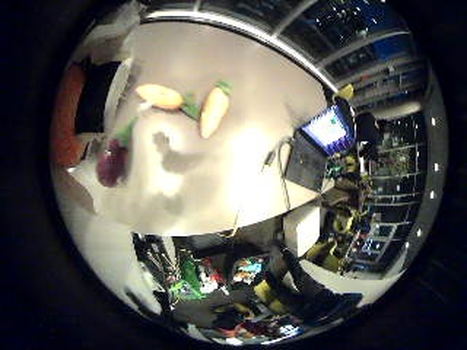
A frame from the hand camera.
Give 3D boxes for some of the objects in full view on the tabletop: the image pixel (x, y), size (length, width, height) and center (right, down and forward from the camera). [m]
orange toy carrot: [216, 104], [0.214, 0.072, 0.058], [-0.060, -0.210, 0.294] m

